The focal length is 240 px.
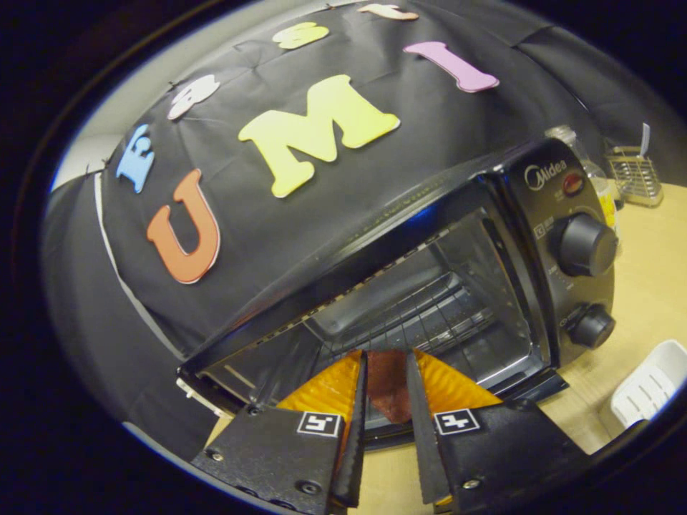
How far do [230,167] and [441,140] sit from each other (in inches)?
21.44

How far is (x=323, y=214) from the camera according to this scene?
52.0 cm

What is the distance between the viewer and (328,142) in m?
0.49

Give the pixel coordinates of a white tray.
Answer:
(651, 383)

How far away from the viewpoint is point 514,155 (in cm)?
7.0

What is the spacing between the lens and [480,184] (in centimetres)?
7.9

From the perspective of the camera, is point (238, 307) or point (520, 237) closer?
point (520, 237)

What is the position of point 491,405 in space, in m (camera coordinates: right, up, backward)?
(0.051, -0.063, -0.053)

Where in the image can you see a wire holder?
(633, 175)

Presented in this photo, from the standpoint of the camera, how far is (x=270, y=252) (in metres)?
0.56

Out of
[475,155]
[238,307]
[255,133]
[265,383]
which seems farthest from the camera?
[238,307]

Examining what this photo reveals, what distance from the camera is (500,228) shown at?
0.09m

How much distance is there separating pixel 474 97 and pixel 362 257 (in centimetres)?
64.7

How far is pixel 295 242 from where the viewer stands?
1.780 feet

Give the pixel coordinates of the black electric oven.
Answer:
(464, 236)

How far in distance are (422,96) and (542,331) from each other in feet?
2.01

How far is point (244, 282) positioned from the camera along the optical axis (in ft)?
1.90

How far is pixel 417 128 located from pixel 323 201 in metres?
0.30

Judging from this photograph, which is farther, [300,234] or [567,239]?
[300,234]

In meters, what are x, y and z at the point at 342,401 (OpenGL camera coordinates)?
(-0.003, -0.072, -0.083)
